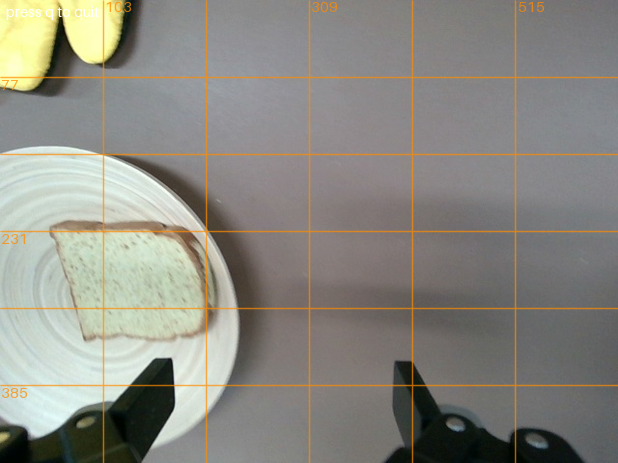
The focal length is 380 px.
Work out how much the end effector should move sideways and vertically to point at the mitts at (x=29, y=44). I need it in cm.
21.9 to the left and 19.7 up

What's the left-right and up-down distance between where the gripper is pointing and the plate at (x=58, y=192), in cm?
20.8 to the left and 7.5 up

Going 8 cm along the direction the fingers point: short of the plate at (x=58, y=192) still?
yes

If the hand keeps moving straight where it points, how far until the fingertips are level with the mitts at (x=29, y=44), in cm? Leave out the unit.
16.6

